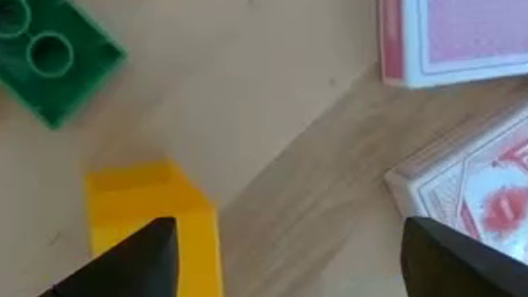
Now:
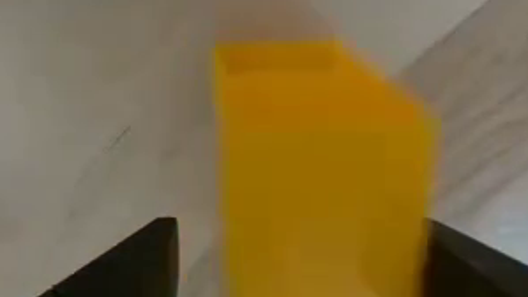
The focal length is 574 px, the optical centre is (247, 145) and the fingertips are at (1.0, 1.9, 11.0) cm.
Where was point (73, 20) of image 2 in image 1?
[22, 156]
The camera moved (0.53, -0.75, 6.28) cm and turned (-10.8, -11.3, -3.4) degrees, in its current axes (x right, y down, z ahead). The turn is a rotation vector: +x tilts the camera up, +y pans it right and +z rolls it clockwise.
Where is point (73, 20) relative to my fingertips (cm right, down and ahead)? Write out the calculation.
In image 1: (22, 156)
Lens distortion: small
Without the rotation = (22, 156) rotated by (10.8, 11.3, 3.4) degrees = (145, 39)
Disparity in x = 145 − 73 = 72 px
Pixels from centre = 145 − 247 = -102 px
Depth = (focal length × move right − pixels from centre × move ahead) ÷ disparity = (574 × 0.53 − (-102) × 6.28) ÷ 72 = (304.22 − (-640.56)) ÷ 72 = 944.78 ÷ 72 = 13.1 cm
Right of the camera = (x − centre x) × depth ÷ focal length = (73 − 247) × 13.1 ÷ 574 = -4.0 cm
Down from the camera = (y − centre y) × depth ÷ focal length = (20 − 145) × 13.1 ÷ 574 = -2.9 cm
Offset = (right, down, depth) − fingertips = (-4.0, -2.9, 13.1) − (1.0, 1.9, 11.0) = (-5.0, -4.8, 2.1) cm
Between the fingers? no
